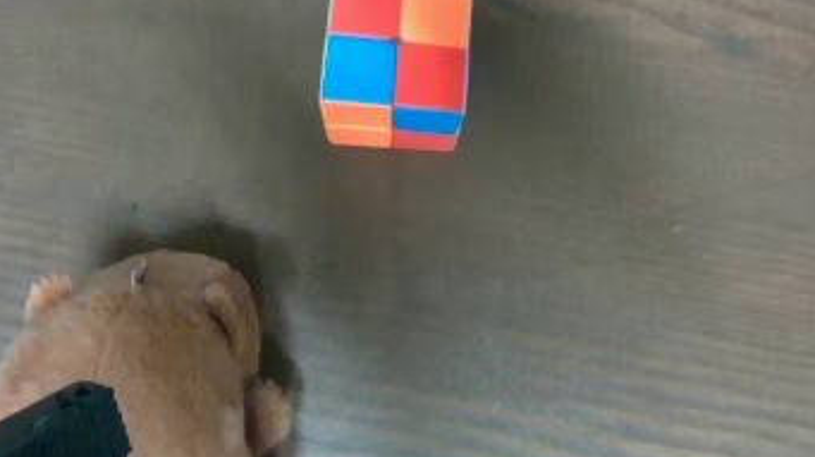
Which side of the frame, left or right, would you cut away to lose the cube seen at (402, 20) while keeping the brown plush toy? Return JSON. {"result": "right"}
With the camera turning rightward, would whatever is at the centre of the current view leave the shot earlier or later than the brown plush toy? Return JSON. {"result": "later"}
